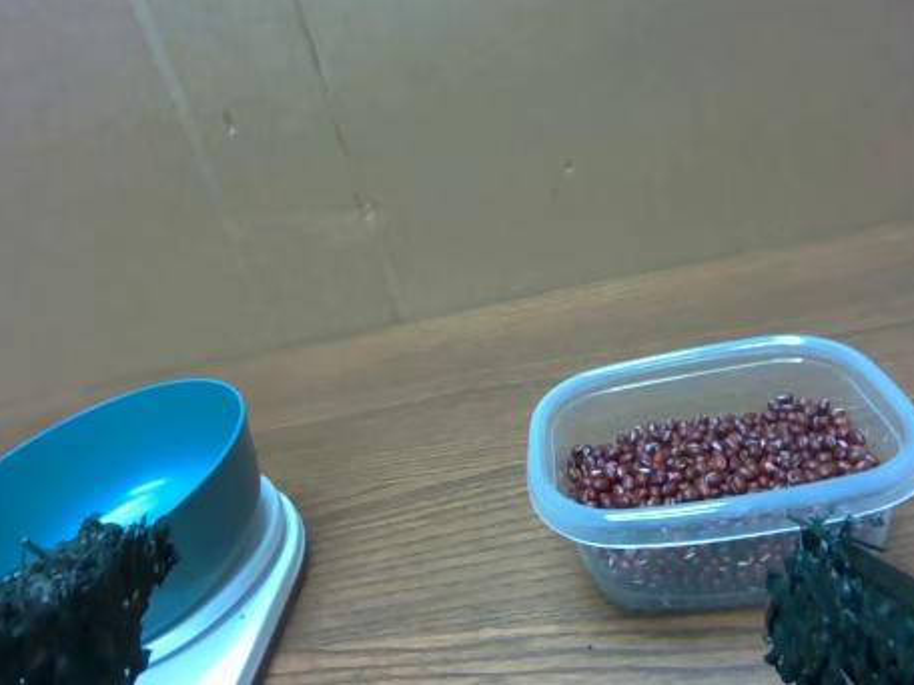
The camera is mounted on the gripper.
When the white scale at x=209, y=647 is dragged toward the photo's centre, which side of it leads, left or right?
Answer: Right
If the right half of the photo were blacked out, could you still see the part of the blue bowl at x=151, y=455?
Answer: Yes
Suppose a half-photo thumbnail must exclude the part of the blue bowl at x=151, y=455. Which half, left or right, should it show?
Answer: Right
